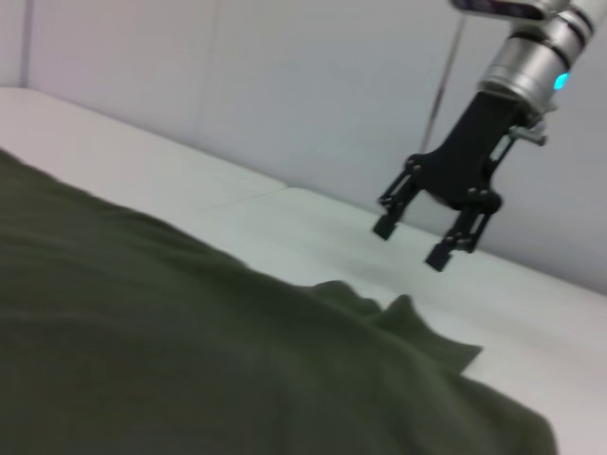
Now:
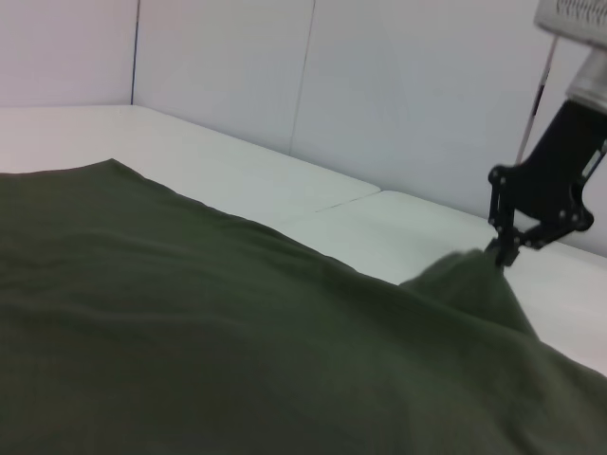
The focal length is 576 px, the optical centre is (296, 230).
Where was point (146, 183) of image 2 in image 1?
[25, 169]
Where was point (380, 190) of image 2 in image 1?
[287, 186]
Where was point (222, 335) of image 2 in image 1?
[91, 333]
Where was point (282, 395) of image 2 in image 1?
[151, 398]
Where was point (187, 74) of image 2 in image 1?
[85, 58]
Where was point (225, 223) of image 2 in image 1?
[112, 214]
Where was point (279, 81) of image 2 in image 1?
[184, 71]
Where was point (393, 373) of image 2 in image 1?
[277, 370]
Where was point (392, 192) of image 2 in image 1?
[297, 189]
